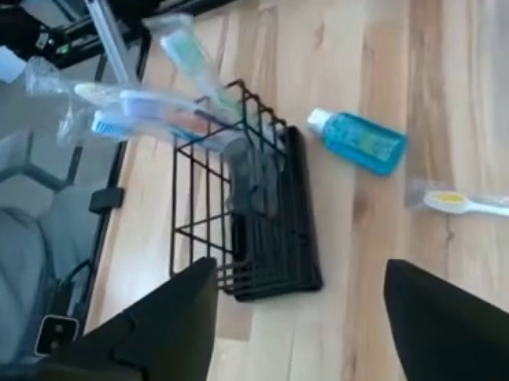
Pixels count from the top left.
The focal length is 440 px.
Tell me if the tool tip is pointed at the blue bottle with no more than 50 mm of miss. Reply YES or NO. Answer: NO
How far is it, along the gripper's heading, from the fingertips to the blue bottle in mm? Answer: 262
